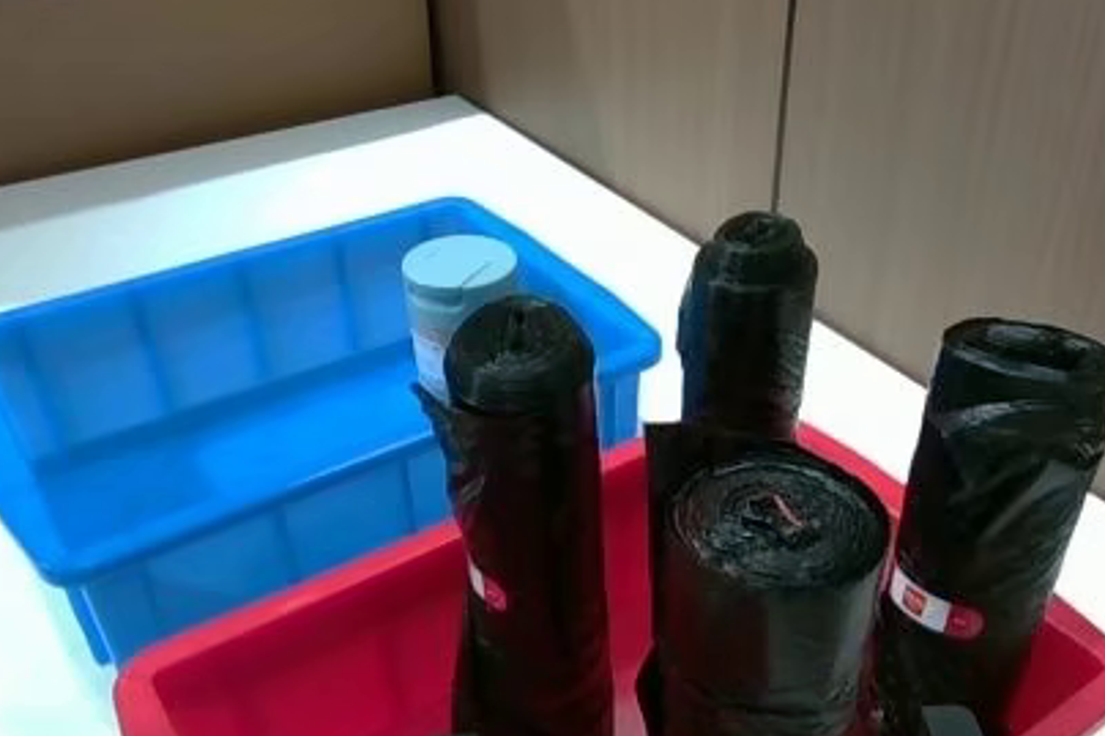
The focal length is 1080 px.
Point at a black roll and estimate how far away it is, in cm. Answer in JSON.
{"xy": [750, 285], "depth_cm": 31.8}
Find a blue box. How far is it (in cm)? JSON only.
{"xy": [198, 436], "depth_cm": 49.4}
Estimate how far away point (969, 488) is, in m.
0.271
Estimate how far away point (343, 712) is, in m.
0.346
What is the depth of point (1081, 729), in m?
0.297
